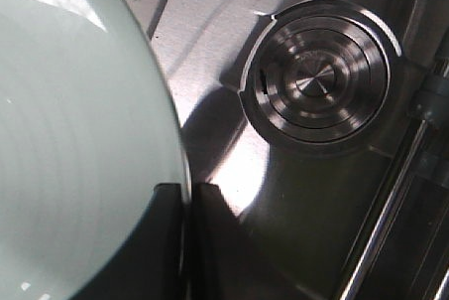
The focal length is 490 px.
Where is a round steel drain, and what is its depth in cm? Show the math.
Pixel: (318, 76)
Edge pixels: (297, 142), (342, 2)
Span in the image = √((342 − 297)² + (142 − 2)²) = 147 px
Actual span ≈ 12.2 cm
Distance from the camera = focal length × actual span ÷ span in the image = 490 × 12.2 ÷ 147 = 40.7 cm
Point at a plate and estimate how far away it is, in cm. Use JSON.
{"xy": [25, 127], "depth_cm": 15.5}
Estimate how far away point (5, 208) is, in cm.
16.2
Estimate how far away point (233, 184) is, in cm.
41.4
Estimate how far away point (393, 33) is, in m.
0.384
